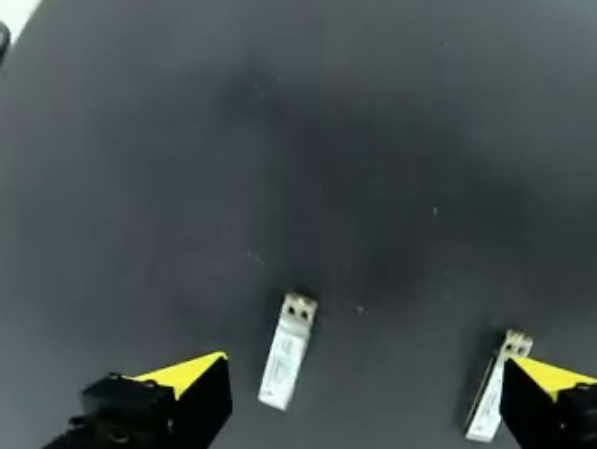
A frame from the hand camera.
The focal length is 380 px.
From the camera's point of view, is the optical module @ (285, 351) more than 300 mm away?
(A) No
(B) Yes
A
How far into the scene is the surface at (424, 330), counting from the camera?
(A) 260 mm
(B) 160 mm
B
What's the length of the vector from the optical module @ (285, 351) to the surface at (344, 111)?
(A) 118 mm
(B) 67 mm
A
